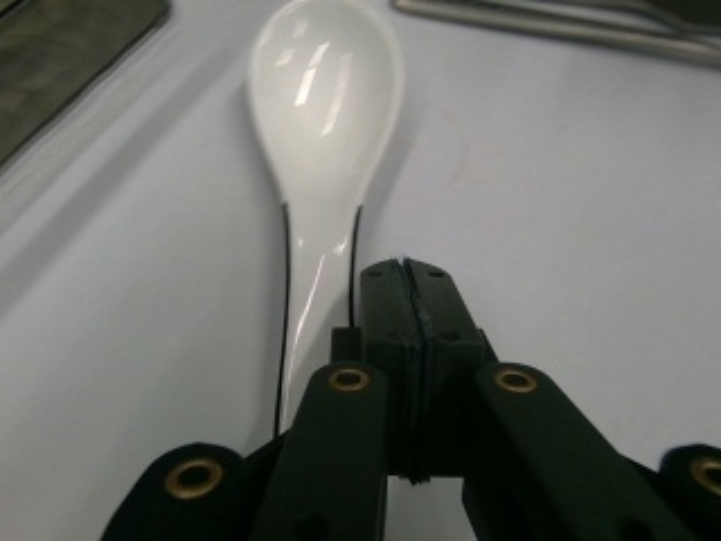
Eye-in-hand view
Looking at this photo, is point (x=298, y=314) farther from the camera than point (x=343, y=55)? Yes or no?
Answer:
No.
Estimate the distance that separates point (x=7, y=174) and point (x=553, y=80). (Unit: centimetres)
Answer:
16.7
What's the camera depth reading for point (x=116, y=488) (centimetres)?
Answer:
9.8
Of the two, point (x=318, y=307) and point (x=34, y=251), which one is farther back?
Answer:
point (x=34, y=251)
